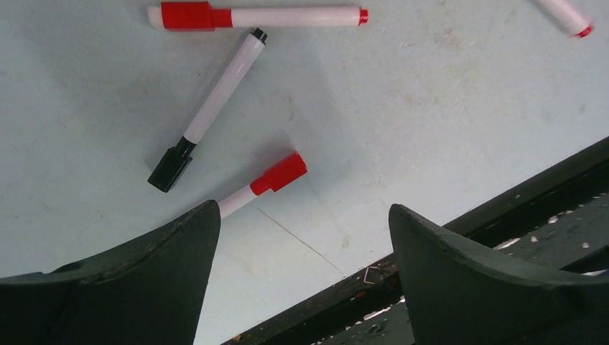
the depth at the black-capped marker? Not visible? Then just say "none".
16.8 centimetres
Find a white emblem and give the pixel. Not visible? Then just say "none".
none
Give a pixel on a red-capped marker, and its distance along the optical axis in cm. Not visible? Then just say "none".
(276,175), 17.8 centimetres
